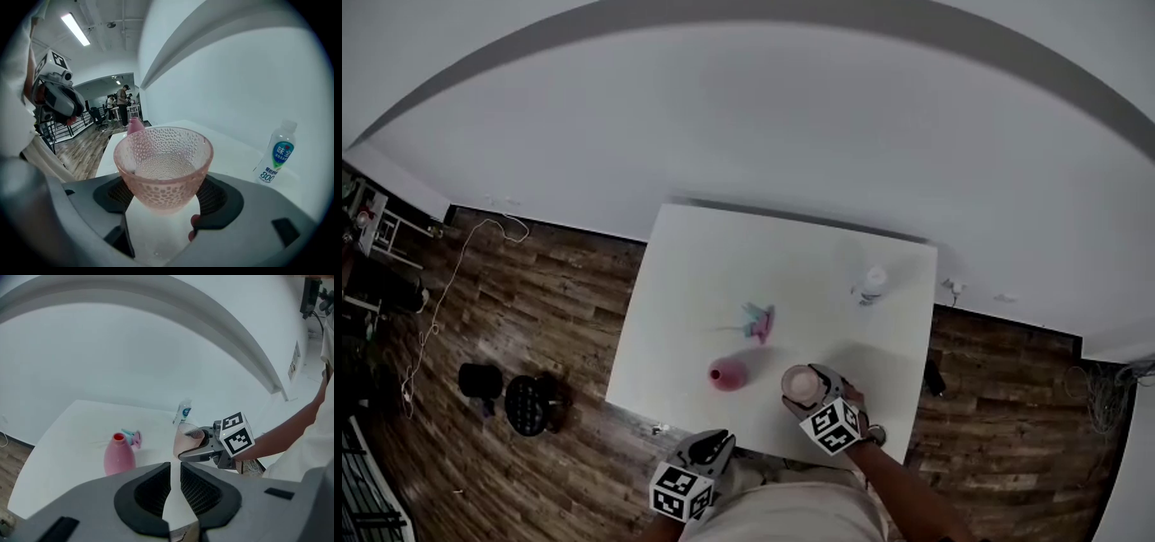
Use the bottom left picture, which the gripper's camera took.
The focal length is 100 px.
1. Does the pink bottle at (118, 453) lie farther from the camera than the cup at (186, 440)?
Nope
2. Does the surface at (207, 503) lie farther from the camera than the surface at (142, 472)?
Nope
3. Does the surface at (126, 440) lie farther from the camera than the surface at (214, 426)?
Nope
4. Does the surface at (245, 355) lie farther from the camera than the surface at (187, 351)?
Yep
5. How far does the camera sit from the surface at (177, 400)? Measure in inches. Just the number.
28.0
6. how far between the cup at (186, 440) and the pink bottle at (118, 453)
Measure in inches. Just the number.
6.2
